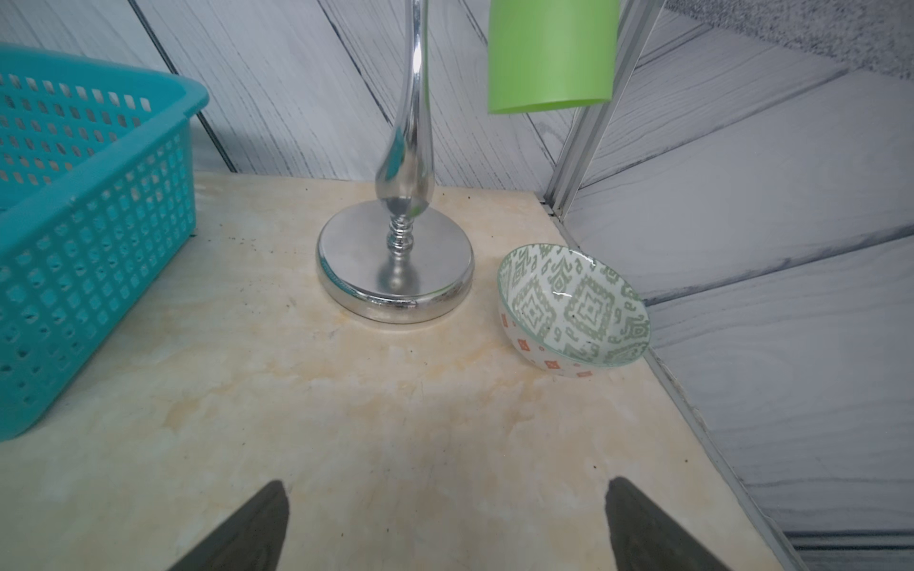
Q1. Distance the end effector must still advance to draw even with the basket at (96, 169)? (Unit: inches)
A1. ~3.8 inches

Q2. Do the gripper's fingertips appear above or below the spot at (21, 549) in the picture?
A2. above

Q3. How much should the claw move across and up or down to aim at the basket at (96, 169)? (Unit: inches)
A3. left: 6.6 inches, up: 2.9 inches

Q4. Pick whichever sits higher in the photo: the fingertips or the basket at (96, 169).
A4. the basket at (96, 169)

